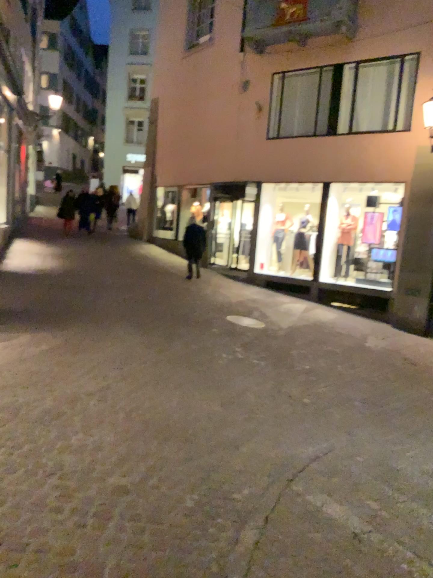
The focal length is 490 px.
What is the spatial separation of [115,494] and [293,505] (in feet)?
3.35

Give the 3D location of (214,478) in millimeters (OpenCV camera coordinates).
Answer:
(-9, 1198, 2973)

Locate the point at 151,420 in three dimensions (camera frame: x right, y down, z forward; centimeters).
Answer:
(-49, 104, 369)

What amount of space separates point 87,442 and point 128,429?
38 cm

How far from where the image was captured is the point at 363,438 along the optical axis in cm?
439

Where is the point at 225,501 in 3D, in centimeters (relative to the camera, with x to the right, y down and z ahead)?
(6, 122, 272)

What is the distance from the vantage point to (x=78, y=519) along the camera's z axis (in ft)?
7.53

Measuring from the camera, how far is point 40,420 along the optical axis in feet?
11.0

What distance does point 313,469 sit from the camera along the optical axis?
342cm

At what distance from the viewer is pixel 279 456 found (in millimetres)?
3551

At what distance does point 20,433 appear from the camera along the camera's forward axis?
3.10 meters

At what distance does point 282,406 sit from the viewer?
472cm

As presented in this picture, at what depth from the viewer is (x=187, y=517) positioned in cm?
249

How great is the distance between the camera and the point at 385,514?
2.89 metres
